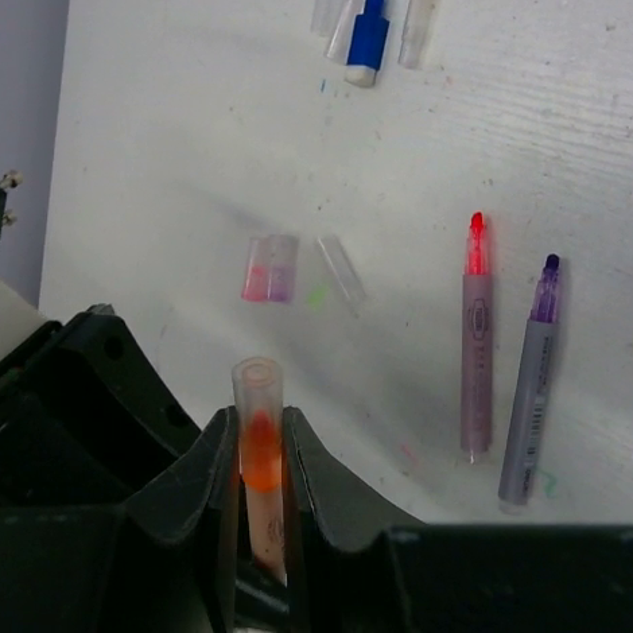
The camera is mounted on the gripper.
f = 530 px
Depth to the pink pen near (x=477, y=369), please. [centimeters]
22.0cm
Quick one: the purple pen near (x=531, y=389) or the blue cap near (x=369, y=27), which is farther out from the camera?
the blue cap
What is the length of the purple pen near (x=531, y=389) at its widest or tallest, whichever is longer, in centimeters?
10.1cm
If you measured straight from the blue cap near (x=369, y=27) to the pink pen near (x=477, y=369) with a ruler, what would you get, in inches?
6.4in
